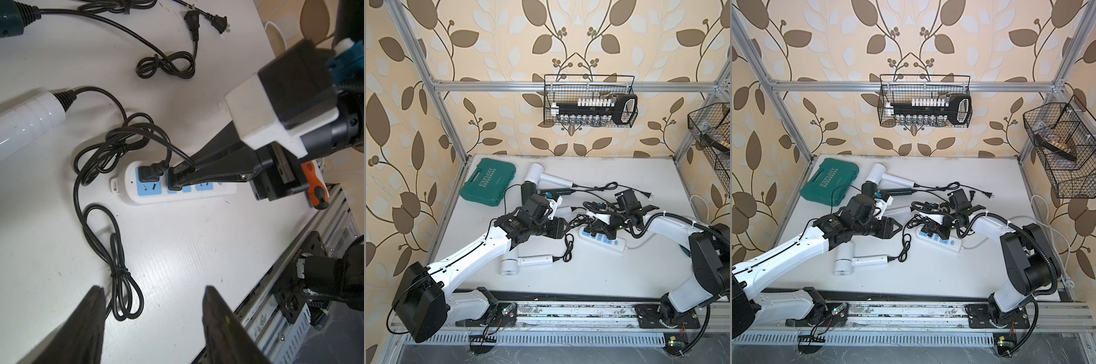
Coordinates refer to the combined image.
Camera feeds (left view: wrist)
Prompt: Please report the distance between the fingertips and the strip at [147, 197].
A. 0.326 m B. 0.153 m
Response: B

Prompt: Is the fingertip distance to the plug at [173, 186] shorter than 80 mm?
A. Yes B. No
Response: B

